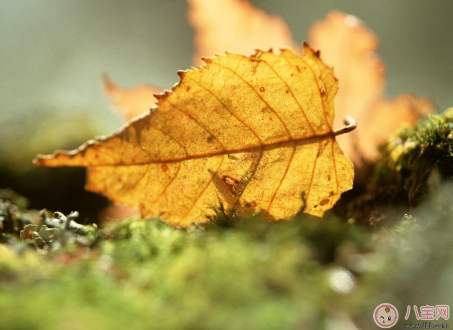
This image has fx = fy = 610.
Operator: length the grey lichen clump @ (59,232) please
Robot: 1.4 cm
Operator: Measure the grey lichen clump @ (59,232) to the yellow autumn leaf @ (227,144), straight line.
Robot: 3.9 cm
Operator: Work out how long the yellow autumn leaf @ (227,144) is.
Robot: 6.6 cm
